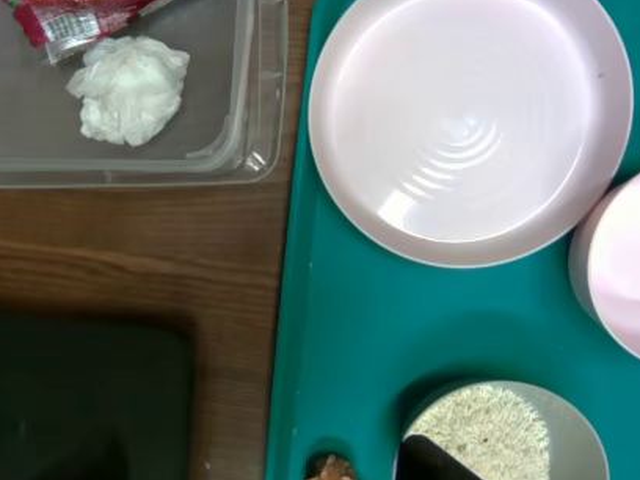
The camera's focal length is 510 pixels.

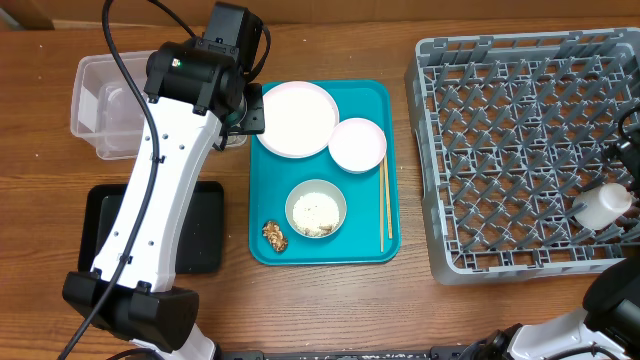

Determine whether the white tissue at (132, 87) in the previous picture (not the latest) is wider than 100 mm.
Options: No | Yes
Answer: No
